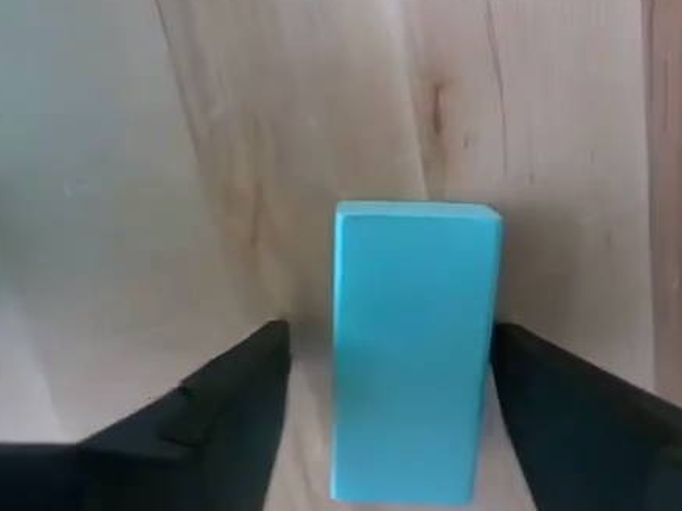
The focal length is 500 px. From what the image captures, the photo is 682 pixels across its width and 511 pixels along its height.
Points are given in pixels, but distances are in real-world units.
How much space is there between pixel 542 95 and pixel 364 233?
0.140 ft

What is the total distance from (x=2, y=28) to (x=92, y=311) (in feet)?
0.18

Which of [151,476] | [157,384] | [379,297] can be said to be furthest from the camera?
[157,384]

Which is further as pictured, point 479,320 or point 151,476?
point 479,320

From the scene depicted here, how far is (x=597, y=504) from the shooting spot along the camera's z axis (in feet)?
0.23

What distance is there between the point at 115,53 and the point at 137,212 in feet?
0.10

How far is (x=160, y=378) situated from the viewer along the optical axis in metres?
0.11

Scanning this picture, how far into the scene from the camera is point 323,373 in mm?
108

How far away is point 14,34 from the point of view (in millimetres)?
93

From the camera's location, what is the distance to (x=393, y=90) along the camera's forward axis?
92mm

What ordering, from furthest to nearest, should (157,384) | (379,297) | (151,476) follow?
(157,384) → (379,297) → (151,476)

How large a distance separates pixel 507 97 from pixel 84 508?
8.8 cm

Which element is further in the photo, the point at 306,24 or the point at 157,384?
the point at 157,384

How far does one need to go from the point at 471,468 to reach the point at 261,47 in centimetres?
8.8

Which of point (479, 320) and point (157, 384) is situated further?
point (157, 384)

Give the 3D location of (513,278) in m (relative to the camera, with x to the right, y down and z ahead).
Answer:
(0.035, 0.005, 0.101)

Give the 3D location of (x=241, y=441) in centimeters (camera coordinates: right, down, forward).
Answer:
(-1.4, 2.6, 7.1)

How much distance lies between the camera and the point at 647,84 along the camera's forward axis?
0.09 meters

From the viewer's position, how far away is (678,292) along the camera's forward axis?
100 millimetres

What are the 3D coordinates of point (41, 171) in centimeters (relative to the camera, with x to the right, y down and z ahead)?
(-5.9, -1.6, 9.9)

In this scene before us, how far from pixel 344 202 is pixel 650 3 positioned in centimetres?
6.4

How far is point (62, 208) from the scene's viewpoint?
10.1 cm

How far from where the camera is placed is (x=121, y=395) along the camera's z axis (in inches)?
4.38
